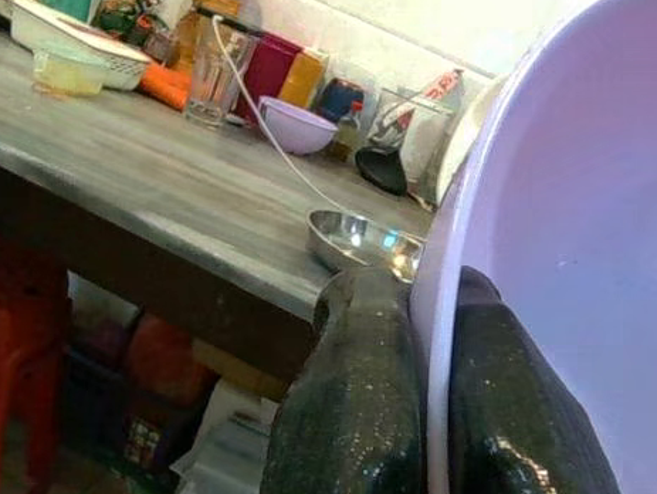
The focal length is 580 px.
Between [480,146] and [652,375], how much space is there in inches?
3.32

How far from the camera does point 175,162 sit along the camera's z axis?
2.096ft

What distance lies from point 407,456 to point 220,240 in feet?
1.414

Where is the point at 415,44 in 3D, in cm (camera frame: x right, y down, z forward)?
(16.0, -37.1, 106.0)

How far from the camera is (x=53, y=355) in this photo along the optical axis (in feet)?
2.940

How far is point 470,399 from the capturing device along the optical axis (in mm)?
61

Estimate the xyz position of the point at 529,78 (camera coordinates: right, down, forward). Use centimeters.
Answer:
(2.7, -2.3, 7.7)

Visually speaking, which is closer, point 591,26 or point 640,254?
point 591,26

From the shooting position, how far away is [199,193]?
56.5 cm

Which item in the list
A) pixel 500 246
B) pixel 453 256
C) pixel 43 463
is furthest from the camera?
pixel 43 463

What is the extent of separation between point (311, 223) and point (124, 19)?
68.1 cm

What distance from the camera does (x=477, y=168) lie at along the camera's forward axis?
0.075 metres

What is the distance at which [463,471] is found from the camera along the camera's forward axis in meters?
0.059

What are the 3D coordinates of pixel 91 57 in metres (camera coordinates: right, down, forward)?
(-0.307, -0.246, 0.765)

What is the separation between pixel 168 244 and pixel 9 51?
0.548 metres

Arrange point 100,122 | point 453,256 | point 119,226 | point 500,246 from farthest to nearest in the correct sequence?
point 100,122, point 119,226, point 500,246, point 453,256

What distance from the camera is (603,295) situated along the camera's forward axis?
0.400 ft

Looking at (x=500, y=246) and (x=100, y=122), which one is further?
(x=100, y=122)

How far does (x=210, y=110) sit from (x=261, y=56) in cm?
22.0

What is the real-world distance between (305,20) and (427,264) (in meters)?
1.106

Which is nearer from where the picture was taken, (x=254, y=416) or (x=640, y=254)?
(x=640, y=254)

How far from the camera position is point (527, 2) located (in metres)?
0.999

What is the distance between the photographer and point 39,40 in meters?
0.853
